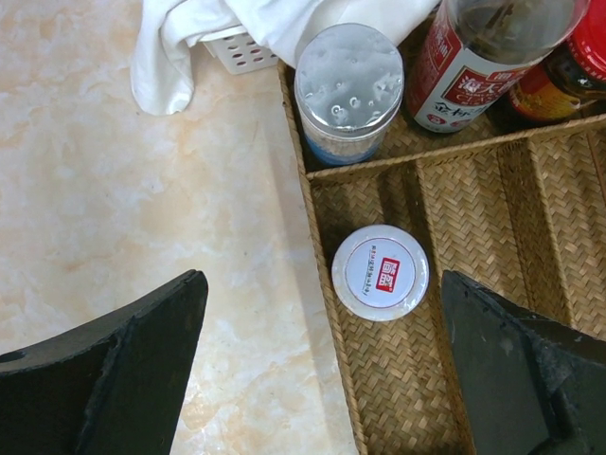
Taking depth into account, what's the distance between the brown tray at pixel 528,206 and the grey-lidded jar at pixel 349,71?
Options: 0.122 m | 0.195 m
0.195 m

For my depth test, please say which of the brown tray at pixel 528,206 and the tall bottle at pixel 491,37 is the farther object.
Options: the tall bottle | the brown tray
the brown tray

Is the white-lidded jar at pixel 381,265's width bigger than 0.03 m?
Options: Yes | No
Yes

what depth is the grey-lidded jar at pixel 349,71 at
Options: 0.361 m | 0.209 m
0.209 m

